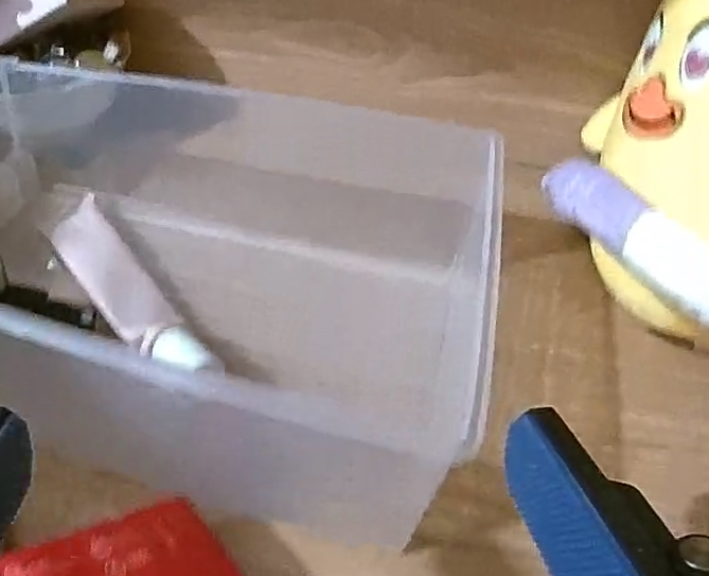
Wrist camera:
the surface at (488,10) z distance from camera (mm): 342
the surface at (444,167) depth (from camera) (mm): 287
the surface at (14,88) range from camera (mm): 299
depth diff the surface at (169,187) - the surface at (684,307) (mm): 105
viewer distance to the surface at (612,280) (mm): 278
the surface at (9,177) ↔ the surface at (444,167) distance (mm): 228
the surface at (9,177) distance from lens (mm): 315
